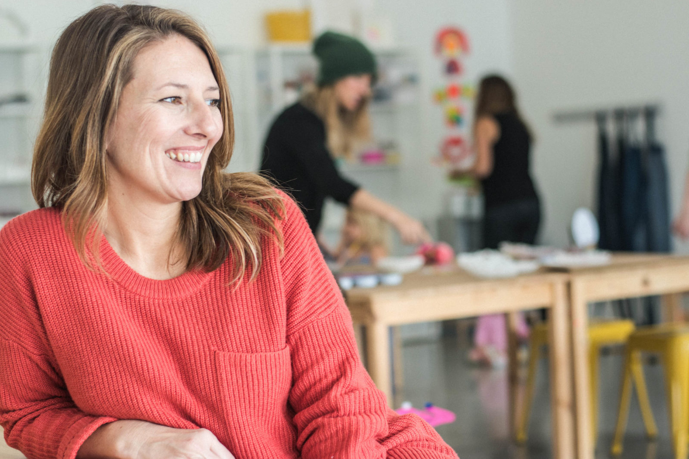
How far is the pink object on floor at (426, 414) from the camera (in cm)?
164.5
